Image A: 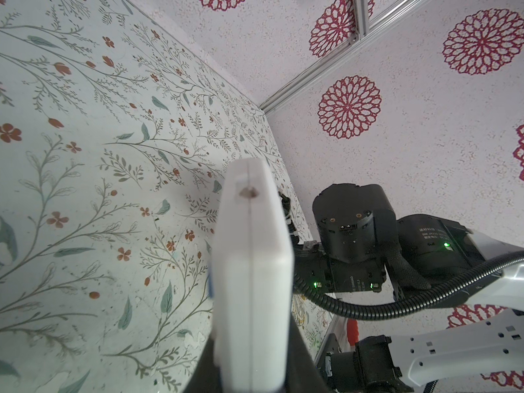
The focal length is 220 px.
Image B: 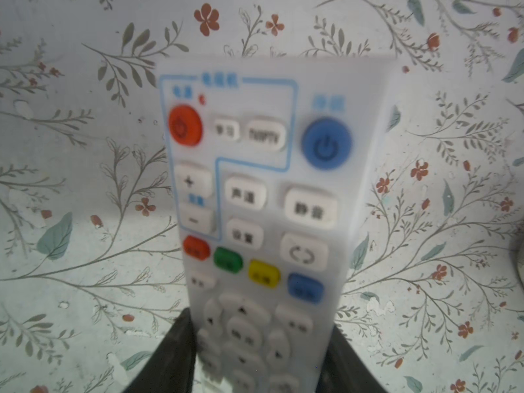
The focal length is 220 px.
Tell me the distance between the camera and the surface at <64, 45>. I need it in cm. I'd estimate 13.0 cm.
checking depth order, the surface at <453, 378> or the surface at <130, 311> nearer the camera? The surface at <130, 311>, I think.
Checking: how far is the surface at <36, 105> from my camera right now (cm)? 13.2 cm.
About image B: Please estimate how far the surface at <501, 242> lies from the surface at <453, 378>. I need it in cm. About 14.1 cm.
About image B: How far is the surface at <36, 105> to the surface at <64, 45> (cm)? That's roughly 3.9 cm.
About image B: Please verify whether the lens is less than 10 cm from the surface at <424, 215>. no
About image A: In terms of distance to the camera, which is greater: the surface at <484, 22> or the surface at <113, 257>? The surface at <484, 22> is more distant.
